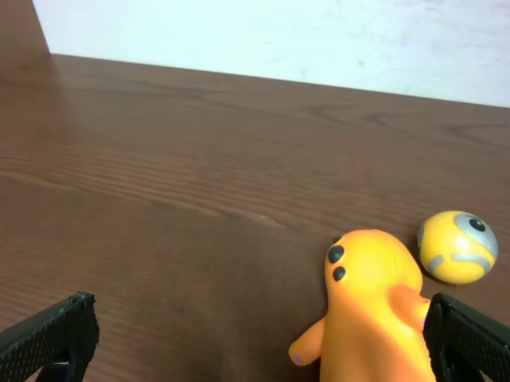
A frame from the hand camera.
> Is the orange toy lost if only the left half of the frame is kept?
yes
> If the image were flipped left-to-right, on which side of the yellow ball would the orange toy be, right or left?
right
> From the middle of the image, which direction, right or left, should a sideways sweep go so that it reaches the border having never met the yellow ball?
left
